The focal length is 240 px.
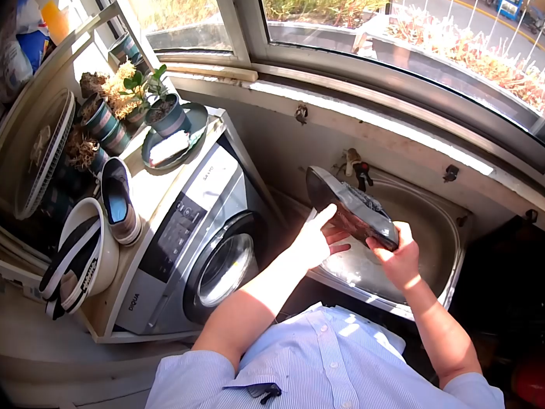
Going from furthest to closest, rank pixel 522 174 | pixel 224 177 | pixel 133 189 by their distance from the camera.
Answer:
1. pixel 224 177
2. pixel 133 189
3. pixel 522 174

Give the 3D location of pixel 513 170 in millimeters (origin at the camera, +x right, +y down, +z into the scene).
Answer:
(487, -74, 300)

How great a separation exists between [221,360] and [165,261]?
385mm

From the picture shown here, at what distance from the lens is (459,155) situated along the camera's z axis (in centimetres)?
34.7

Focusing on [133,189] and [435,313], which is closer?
[435,313]

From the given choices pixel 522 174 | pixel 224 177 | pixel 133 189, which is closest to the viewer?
pixel 522 174

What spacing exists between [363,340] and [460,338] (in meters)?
0.184

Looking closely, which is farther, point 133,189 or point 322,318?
point 133,189

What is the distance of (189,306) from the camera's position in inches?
27.83

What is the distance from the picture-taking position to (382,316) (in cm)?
111.6

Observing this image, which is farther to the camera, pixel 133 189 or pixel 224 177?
pixel 224 177

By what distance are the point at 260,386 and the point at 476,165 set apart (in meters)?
0.506

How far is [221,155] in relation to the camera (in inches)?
25.35

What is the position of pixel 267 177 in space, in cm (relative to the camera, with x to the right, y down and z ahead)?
(-3.0, -14.3, 129.7)

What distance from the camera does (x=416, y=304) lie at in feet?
1.112

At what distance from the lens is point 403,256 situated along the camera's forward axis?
35.1 centimetres

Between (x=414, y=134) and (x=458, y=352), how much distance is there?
416mm

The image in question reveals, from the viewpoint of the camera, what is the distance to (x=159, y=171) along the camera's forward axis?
542mm

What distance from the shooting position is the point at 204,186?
631 mm

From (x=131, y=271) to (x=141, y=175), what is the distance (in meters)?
0.242

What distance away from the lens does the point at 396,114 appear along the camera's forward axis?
413mm

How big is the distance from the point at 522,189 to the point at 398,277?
33.5cm

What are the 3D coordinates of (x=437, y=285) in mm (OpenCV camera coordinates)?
(488, 252, 570)
